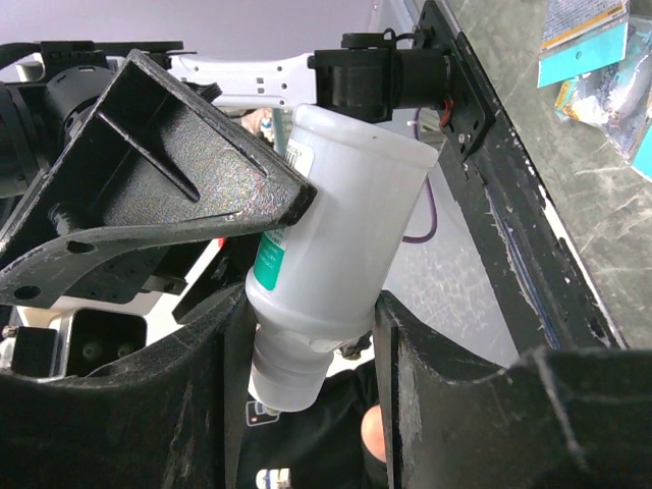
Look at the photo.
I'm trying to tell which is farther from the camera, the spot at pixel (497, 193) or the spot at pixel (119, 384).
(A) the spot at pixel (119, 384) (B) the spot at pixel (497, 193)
(B) the spot at pixel (497, 193)
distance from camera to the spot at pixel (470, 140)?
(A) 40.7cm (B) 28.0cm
(A) 40.7cm
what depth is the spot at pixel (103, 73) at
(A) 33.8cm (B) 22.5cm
(B) 22.5cm
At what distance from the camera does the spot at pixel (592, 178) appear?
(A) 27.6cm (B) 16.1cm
(A) 27.6cm
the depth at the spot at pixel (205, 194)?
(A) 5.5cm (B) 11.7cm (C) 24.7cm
(B) 11.7cm
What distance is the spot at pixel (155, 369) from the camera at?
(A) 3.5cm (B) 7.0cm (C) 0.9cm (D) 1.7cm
(B) 7.0cm
